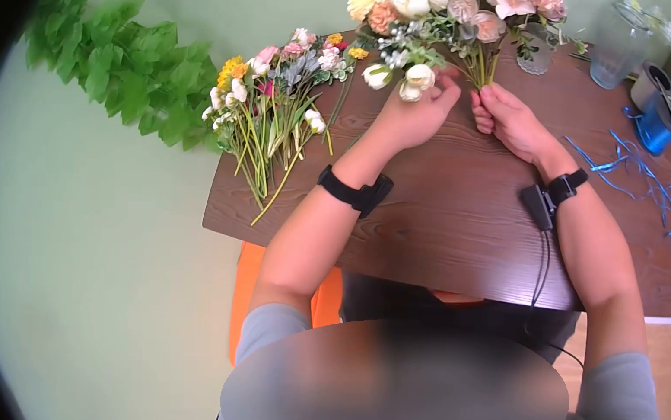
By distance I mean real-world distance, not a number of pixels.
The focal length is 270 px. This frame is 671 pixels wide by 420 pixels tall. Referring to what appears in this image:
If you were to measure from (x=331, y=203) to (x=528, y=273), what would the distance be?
1.019ft

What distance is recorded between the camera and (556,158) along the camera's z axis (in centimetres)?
26.9

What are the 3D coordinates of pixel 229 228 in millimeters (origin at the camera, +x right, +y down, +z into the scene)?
(-266, 43, 626)

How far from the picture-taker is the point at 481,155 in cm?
39.4

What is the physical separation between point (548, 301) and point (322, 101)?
59.3 centimetres

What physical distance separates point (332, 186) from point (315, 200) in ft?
0.093

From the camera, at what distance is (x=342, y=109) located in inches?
21.24

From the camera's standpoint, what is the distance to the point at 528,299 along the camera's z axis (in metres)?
0.304

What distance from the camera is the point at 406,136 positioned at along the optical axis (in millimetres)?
290

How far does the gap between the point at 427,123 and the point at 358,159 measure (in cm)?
9.2

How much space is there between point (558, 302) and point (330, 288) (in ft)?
2.444

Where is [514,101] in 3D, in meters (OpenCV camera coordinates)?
(0.244, -0.161, 0.289)

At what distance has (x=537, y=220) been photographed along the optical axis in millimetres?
311

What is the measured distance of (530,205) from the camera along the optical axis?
0.316m

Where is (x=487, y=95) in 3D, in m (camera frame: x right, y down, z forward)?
(0.205, -0.165, 0.302)

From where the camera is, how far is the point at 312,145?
55.0cm

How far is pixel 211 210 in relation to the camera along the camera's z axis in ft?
2.217
